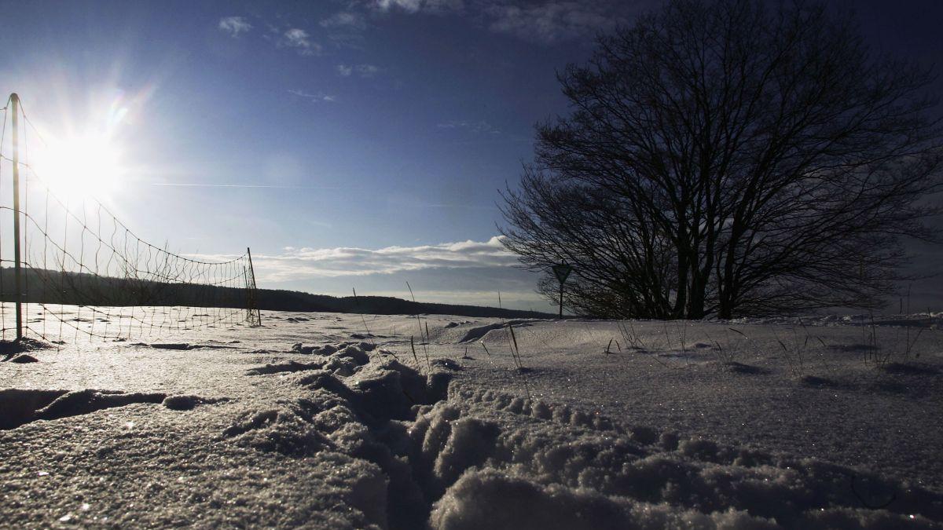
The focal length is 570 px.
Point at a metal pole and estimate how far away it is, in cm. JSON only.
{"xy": [17, 210], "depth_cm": 251.8}
